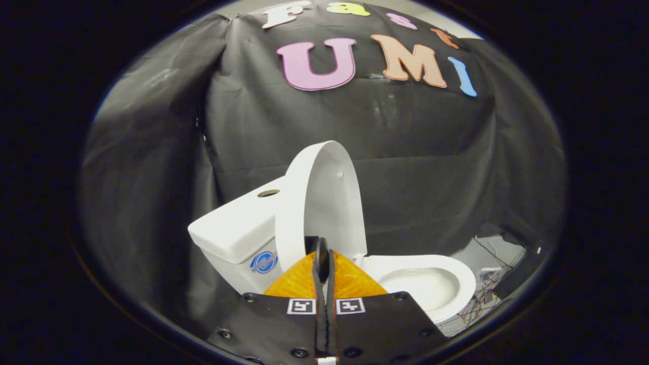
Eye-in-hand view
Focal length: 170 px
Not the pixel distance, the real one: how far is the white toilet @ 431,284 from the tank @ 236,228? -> 22.0 inches.
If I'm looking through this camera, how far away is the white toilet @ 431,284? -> 14.4 inches.
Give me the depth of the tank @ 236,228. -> 7.0 inches.
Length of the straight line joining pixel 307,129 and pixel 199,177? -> 17.0 inches.
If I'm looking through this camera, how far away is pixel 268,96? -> 19.9 inches.
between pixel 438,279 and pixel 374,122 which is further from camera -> Pixel 374,122.
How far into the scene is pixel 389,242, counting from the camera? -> 29.2 inches.
